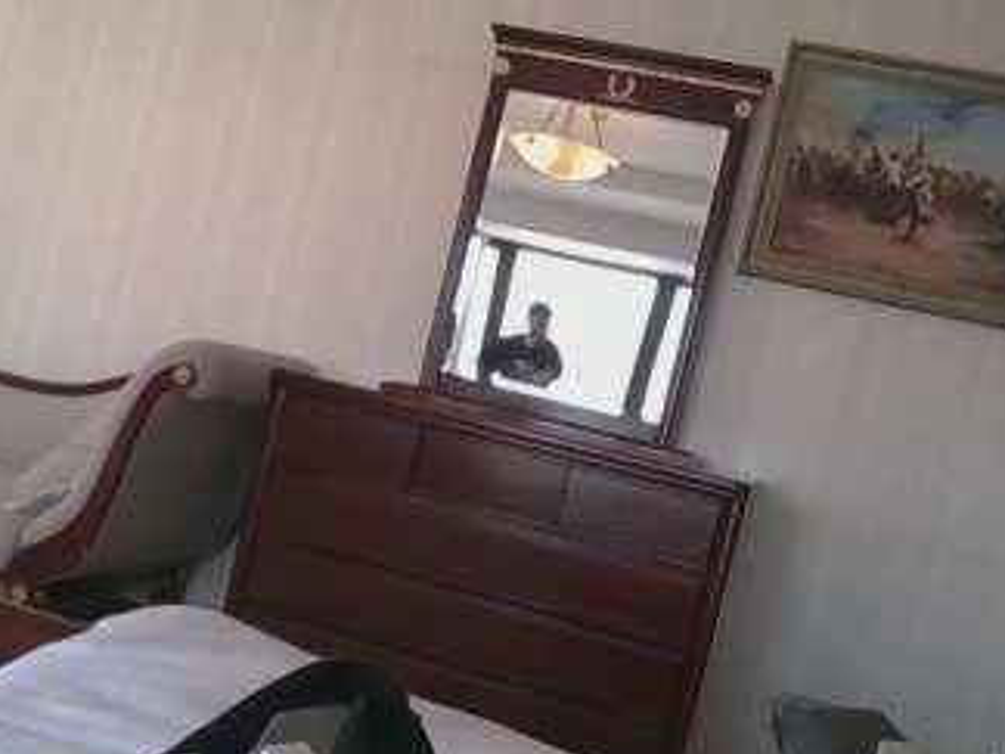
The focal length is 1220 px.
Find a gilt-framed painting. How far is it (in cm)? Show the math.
Pixel: (922, 187)
Opposite edges: (904, 306), (953, 69)
Span in the image = √((953 − 904)² + (306 − 69)²) = 242 px
True span ≈ 61.0 cm
Distance = focal length × true span / span in the image = 1220 × 61.0 / 242 = 307.5 cm
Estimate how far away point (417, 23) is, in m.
3.391
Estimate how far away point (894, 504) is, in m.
3.105
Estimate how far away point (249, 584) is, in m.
2.984
